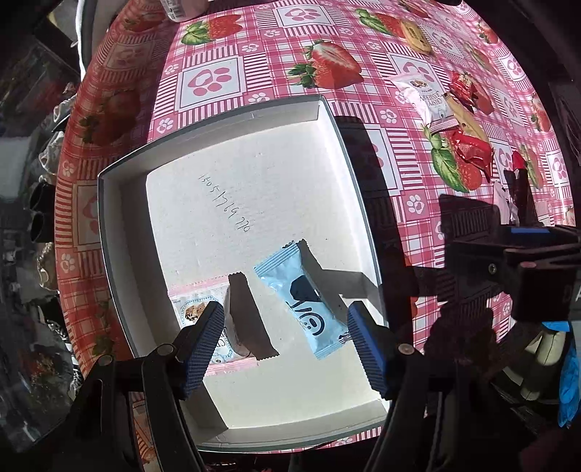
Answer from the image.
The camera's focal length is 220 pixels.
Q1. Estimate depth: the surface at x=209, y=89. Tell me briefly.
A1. Roughly 7.0 inches from the viewpoint.

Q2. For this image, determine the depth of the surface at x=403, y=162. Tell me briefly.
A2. I'd say 7.1 inches.

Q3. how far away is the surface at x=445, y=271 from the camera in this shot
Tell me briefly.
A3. It's about 7.1 inches away.

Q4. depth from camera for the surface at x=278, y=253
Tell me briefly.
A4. Close to 6.7 inches.

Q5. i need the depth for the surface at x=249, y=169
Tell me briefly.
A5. It's about 6.9 inches away.

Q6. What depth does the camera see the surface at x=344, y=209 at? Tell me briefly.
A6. It's roughly 6.9 inches from the lens.

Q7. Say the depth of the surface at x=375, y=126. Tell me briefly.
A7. I'd say 7.1 inches.

